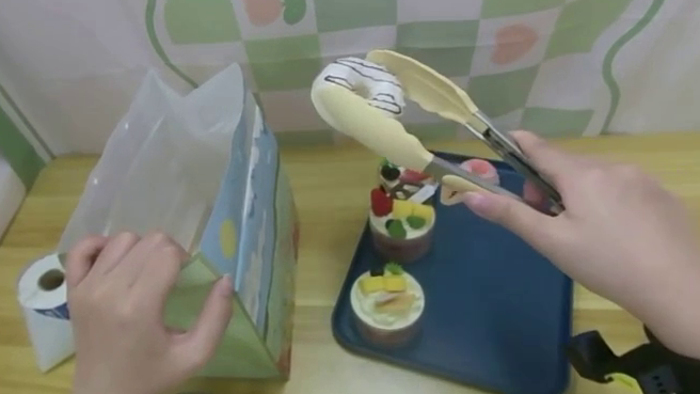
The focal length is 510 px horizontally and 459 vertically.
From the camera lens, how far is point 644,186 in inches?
12.45

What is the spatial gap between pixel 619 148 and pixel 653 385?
451mm

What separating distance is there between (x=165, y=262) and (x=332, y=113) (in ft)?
0.515

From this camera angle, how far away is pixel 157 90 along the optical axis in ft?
1.422

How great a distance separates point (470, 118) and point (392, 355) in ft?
0.906

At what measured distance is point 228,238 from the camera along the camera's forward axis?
335 mm

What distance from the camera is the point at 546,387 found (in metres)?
0.486

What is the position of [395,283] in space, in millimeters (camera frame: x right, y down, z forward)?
(41, 88, 487)

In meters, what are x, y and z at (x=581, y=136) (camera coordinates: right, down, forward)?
(0.297, -0.089, 0.696)

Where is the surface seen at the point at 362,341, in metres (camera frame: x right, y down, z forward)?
(0.010, 0.159, 0.526)

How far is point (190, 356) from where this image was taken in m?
0.296

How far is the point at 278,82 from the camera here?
23.81 inches

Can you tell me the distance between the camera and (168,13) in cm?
51.1

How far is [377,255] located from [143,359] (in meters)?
0.342

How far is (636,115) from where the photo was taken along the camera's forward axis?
2.192 ft

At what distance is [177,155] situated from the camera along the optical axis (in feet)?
1.682
